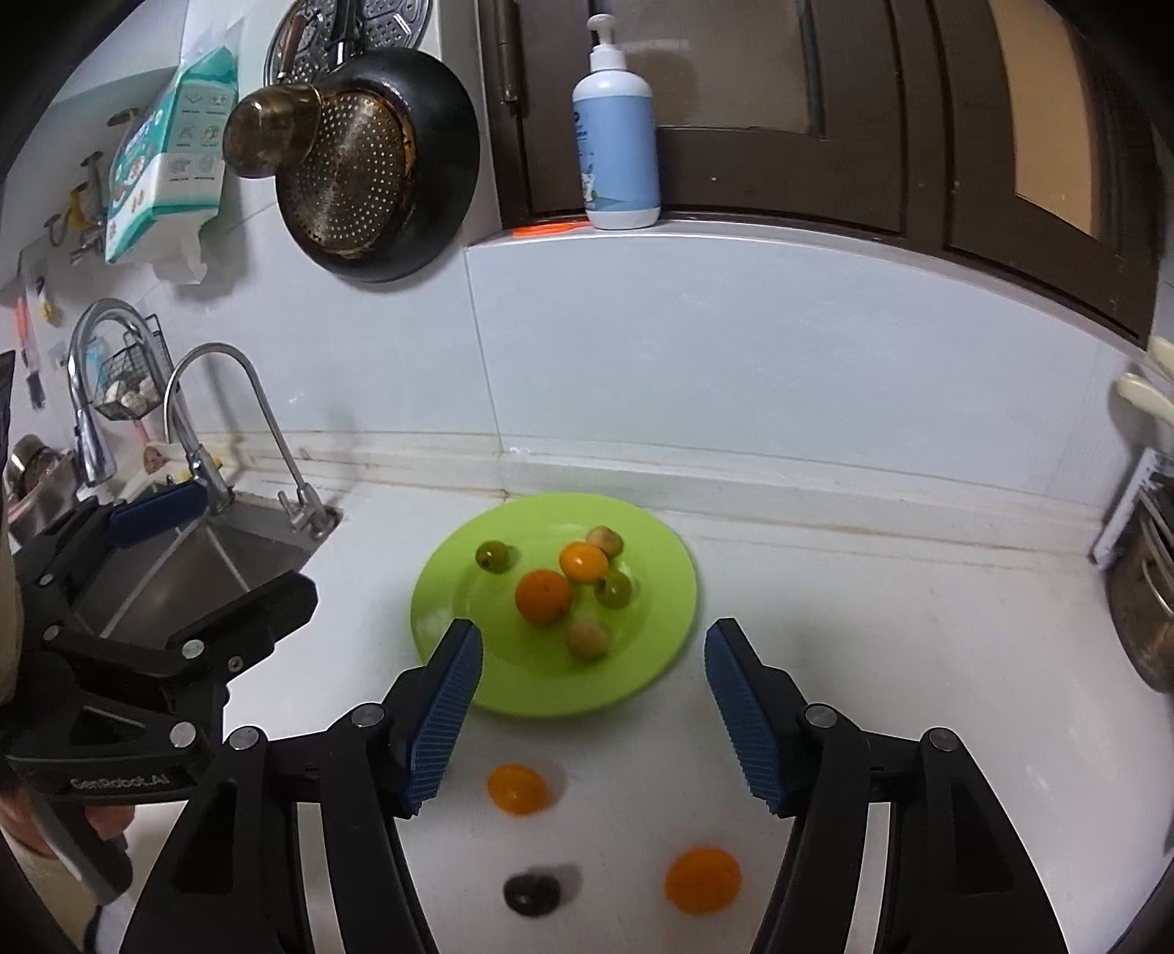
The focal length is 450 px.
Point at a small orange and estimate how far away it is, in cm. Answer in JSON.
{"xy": [544, 591], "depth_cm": 31.4}
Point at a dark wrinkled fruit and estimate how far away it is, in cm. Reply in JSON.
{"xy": [532, 892], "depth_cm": 16.5}
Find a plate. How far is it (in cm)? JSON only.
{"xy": [532, 677], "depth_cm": 29.0}
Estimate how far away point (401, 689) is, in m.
0.086
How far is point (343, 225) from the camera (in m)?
0.282
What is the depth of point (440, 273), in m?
0.340
